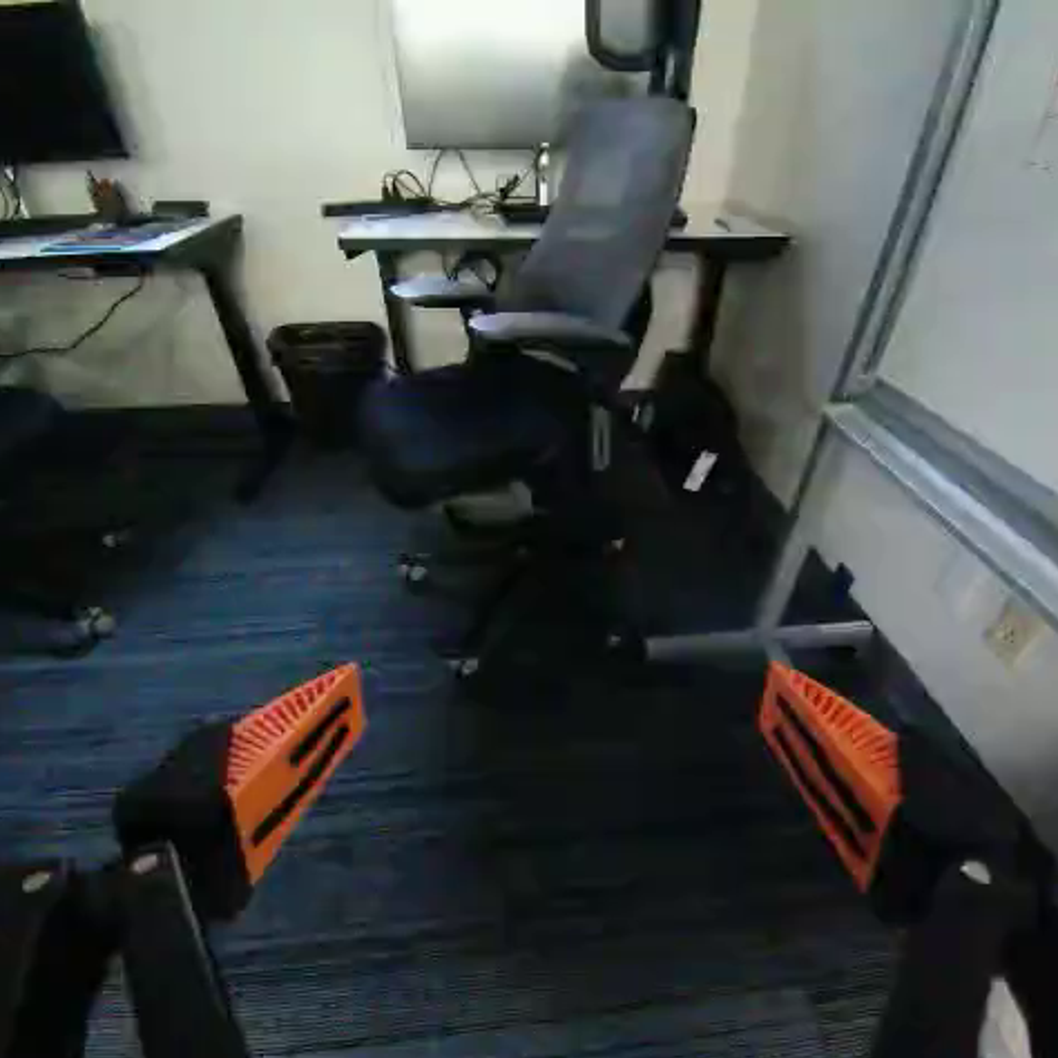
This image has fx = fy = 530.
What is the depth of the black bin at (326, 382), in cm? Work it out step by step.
Actual span ≈ 42.9 cm
Opposite edges: (326, 324), (326, 445)
Span in the image = 445 − 324 = 121 px
Depth = focal length × actual span / span in the image = 530 × 42.9 / 121 = 187.9 cm
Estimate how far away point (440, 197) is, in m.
1.738
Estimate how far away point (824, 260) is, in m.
1.384
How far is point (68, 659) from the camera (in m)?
1.255
